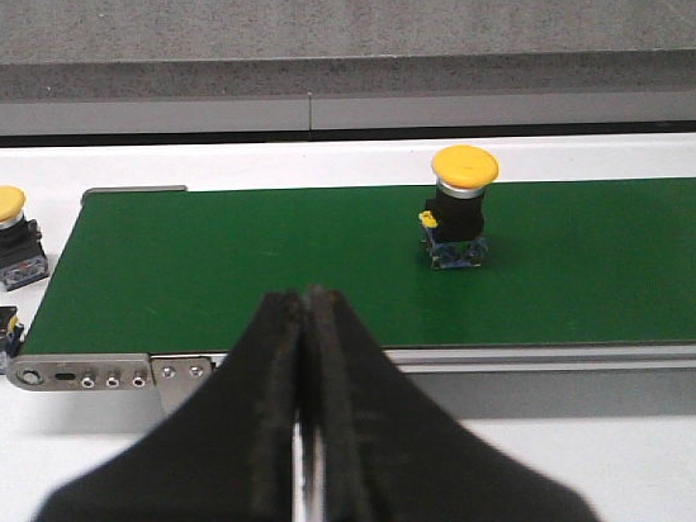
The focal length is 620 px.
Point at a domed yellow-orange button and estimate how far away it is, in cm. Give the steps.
Pixel: (464, 166)
Opposite edges: (432, 166), (497, 166)
Apparent span = 497 − 432 = 65 px
Physical span ≈ 3.8 cm
Depth = focal length × physical span ÷ apparent span = 620 × 3.8 ÷ 65 = 36.2 cm
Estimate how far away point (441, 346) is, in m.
0.351
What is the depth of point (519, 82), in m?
0.597
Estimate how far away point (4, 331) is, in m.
0.407
